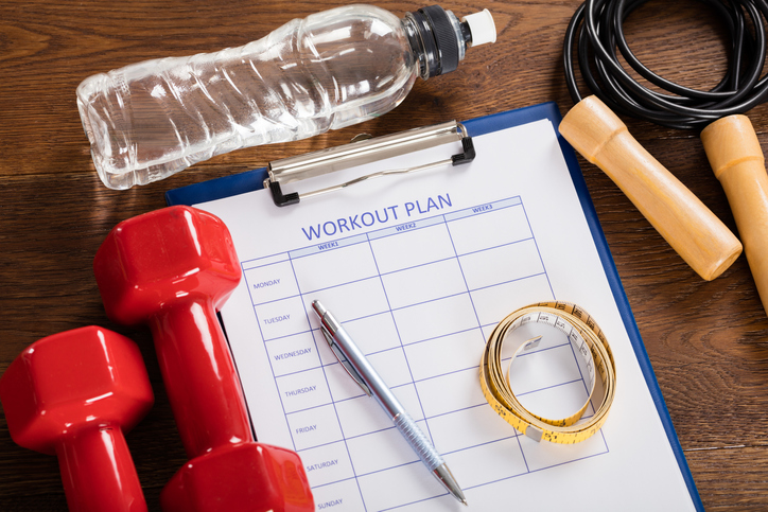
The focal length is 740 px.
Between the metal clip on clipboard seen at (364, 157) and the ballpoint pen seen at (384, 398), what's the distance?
It comes to 13.5 centimeters.
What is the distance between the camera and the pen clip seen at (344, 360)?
Its depth is about 40.4 centimeters.
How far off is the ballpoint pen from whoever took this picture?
It's about 39.3 centimeters away.
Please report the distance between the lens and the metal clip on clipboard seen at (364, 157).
Estimated at 42.1 centimeters.
